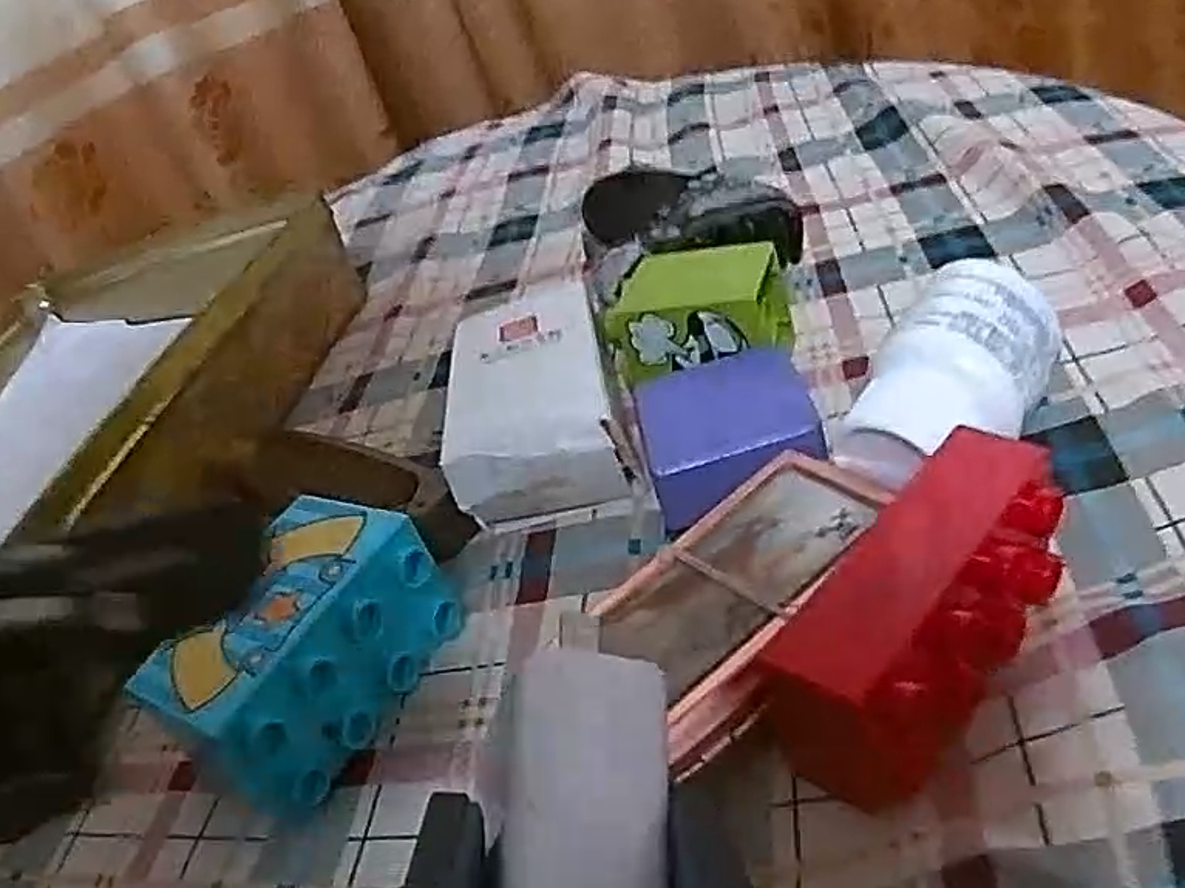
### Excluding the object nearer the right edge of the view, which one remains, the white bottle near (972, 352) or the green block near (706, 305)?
The green block

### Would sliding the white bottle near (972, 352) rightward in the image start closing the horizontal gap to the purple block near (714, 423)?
No

